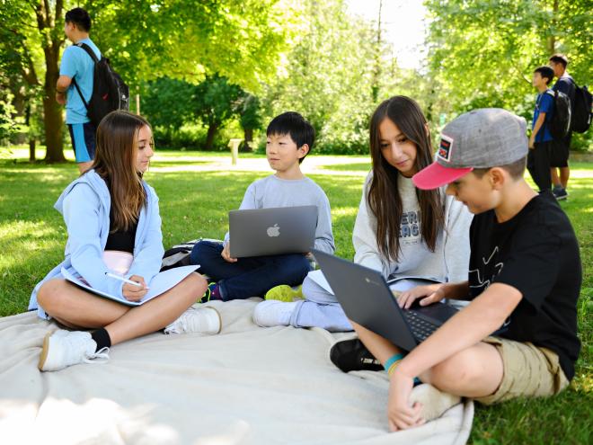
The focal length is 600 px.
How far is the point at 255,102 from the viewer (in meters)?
29.1

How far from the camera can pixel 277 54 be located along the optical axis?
14.4 metres

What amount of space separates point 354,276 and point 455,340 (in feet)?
1.21

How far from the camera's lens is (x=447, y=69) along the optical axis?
18.8m

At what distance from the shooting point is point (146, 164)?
3314 mm

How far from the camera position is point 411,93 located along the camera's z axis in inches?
1018

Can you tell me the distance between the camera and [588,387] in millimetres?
2287

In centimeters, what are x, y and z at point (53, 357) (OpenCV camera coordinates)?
(-100, 55, 247)

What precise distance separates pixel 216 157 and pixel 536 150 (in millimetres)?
13691

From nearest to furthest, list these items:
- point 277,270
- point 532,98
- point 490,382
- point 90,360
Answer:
point 490,382 → point 90,360 → point 277,270 → point 532,98

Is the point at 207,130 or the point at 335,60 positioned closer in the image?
the point at 335,60

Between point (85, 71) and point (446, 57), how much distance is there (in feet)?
49.2

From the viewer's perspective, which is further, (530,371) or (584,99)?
(584,99)

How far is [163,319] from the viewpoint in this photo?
295 cm

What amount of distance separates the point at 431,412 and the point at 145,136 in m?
2.07

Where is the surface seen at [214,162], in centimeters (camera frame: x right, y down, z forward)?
(-233, -171, 1706)

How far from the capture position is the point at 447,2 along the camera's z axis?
16500 mm

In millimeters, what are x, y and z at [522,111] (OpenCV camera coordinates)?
(7912, -3901, 21062)

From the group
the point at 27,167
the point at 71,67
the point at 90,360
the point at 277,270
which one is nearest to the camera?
the point at 90,360

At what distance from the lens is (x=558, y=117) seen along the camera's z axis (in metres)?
7.44

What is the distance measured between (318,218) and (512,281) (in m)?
2.16

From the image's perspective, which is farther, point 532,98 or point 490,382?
point 532,98

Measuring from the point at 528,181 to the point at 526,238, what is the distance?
1032 cm
